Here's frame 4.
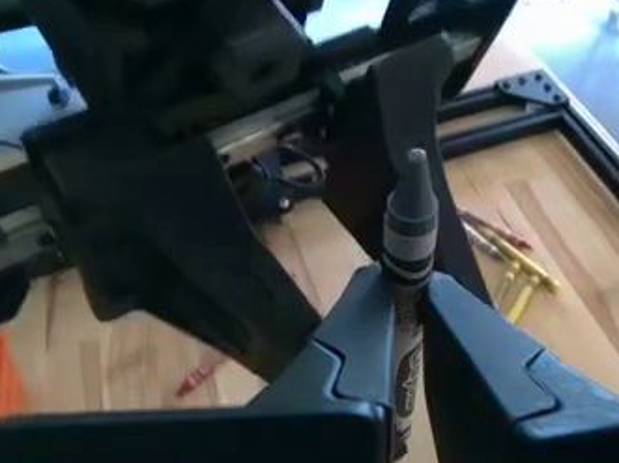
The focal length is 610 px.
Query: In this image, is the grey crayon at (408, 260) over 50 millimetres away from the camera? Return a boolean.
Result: true
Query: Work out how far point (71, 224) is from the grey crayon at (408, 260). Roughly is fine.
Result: approx 68 millimetres
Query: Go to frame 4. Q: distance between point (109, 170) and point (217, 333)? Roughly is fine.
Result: My estimate is 45 millimetres.
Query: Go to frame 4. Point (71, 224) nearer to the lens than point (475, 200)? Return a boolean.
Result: true
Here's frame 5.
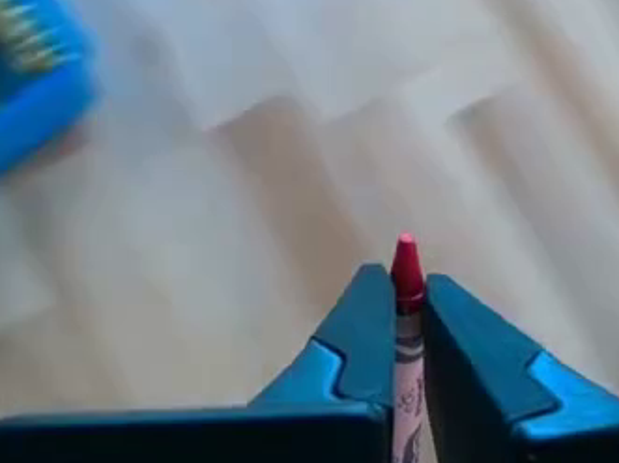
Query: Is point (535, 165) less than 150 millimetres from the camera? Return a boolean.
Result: false
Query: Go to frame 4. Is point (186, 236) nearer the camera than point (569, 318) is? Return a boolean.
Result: true
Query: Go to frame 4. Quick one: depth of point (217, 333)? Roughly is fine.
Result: Somewhere near 145 millimetres.
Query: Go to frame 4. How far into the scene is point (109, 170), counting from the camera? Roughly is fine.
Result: Roughly 124 millimetres from the viewpoint.
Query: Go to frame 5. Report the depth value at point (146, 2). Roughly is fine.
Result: Close to 259 millimetres.
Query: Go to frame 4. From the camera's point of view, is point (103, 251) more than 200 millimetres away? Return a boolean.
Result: false
